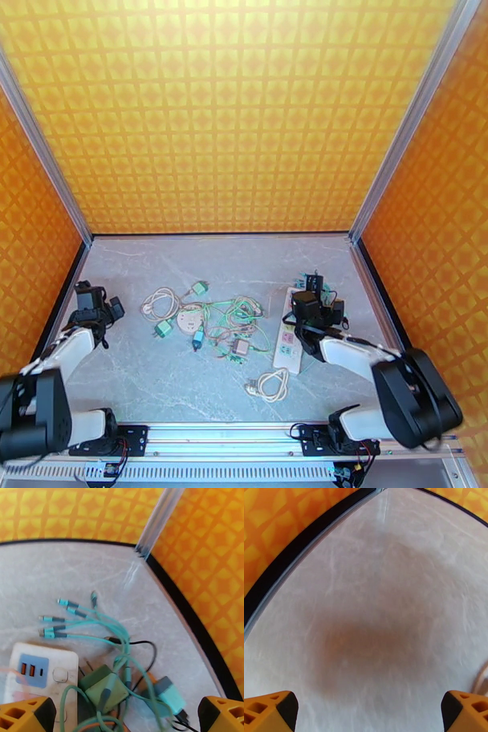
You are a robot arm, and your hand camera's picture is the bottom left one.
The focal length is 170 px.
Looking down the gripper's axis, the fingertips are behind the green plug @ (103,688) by 4.3 centimeters.
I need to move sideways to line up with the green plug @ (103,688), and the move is 2.3 centimeters left.
